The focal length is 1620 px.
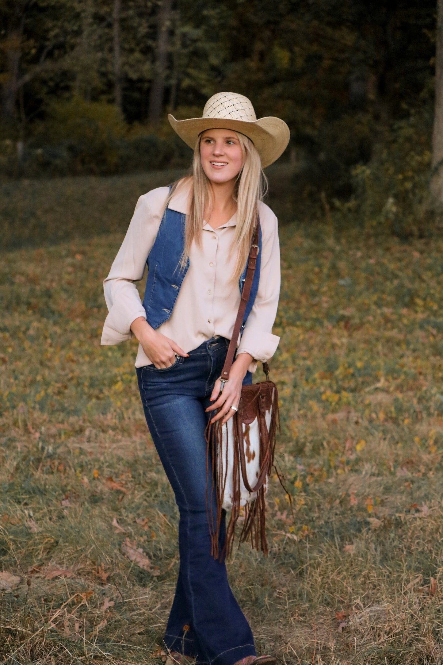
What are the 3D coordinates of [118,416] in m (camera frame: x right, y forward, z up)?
(-0.79, 12.45, -0.64)

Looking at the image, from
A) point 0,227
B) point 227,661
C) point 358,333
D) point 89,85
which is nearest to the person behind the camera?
point 227,661

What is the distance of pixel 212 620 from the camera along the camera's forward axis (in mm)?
6021

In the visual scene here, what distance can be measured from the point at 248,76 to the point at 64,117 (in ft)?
53.6

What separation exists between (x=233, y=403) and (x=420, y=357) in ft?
33.4

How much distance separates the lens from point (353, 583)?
7.55 metres

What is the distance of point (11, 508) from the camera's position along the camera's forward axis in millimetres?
9042

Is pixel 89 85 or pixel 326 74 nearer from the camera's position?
pixel 326 74

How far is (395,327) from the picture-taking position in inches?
730

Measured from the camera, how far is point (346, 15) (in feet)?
113

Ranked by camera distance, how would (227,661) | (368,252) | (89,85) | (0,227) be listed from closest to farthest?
(227,661), (368,252), (0,227), (89,85)

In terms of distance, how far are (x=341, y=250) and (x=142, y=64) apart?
62.7ft

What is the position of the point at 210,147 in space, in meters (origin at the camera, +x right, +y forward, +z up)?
(-0.04, 6.24, 0.71)

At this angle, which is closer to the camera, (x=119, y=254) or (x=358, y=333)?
(x=119, y=254)

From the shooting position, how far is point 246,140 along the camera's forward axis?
628cm

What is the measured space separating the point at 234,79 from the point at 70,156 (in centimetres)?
1223

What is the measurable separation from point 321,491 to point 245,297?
12.8ft

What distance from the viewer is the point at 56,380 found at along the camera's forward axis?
47.7 feet

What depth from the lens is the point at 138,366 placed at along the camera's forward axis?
6.22m

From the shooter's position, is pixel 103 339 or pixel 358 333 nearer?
pixel 103 339

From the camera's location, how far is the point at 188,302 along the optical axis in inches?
242

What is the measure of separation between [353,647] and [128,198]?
40206 millimetres

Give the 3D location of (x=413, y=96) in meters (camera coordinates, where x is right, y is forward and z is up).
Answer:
(4.31, 36.23, 5.30)
